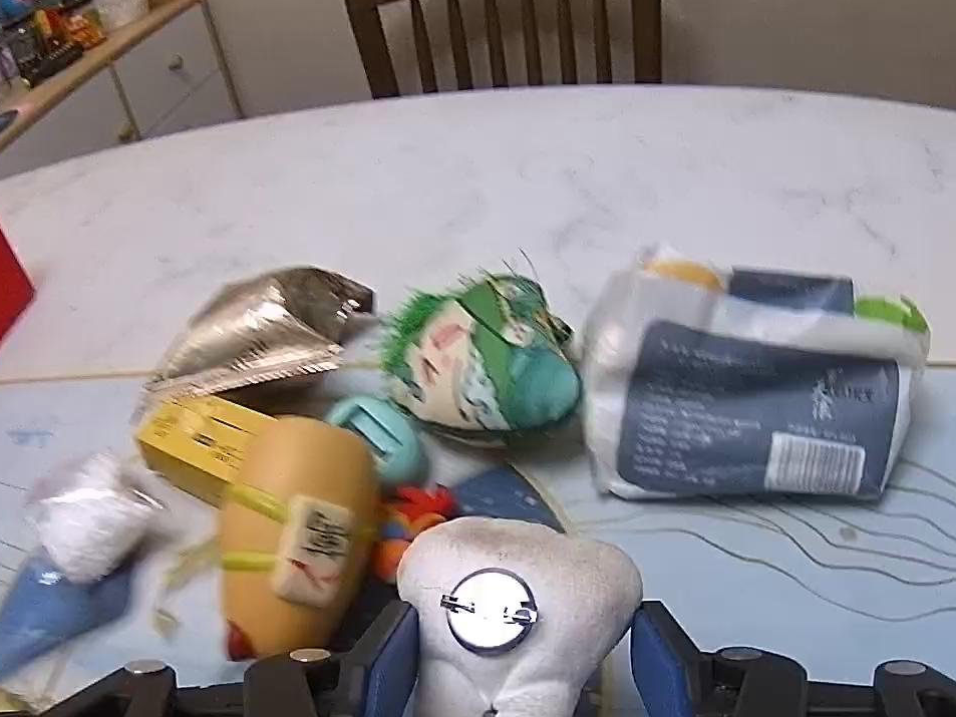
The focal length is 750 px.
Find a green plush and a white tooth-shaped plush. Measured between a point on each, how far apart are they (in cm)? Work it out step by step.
Green plush: pixel (472, 357), depth ≈ 25.8 cm
White tooth-shaped plush: pixel (584, 584), depth ≈ 13.5 cm
Difference across the image ≈ 6.2 cm
Depth difference = 25.8 - 13.5 = 12.3 cm
Distance = √(difference across the image² + depth difference²) = √(6.2² + 12.3²) = 13.8 cm
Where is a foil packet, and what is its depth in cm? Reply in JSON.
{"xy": [278, 325], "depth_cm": 28.2}
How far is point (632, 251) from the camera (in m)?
0.356
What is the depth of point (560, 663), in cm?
12.9
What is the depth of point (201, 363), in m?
0.285
